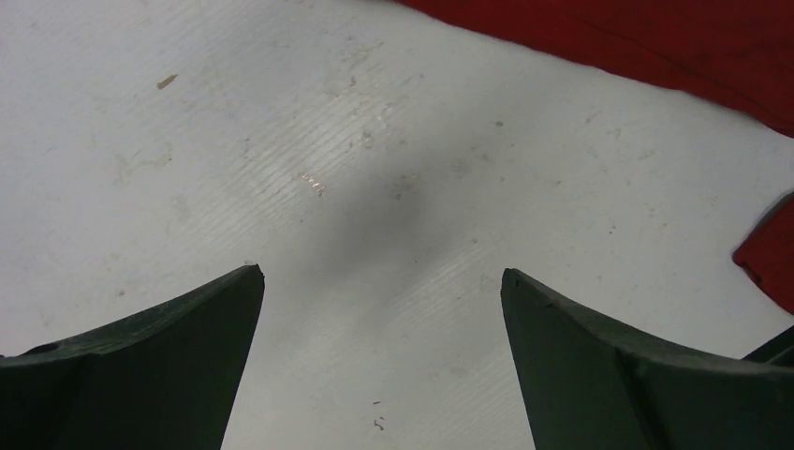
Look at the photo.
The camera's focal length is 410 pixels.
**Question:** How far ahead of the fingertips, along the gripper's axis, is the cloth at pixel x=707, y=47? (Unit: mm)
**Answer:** 142 millimetres or so.

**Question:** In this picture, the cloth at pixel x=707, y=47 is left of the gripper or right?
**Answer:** Hmm, right.

